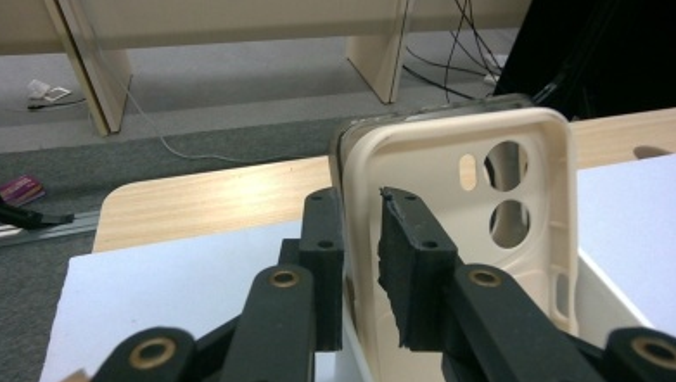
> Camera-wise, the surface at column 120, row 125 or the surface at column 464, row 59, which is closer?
The surface at column 120, row 125 sits closer.
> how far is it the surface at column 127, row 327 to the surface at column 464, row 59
Roughly 216 centimetres in a straight line.
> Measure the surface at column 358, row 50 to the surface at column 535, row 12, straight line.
Close to 89 centimetres.
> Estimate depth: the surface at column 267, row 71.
Around 201 centimetres.
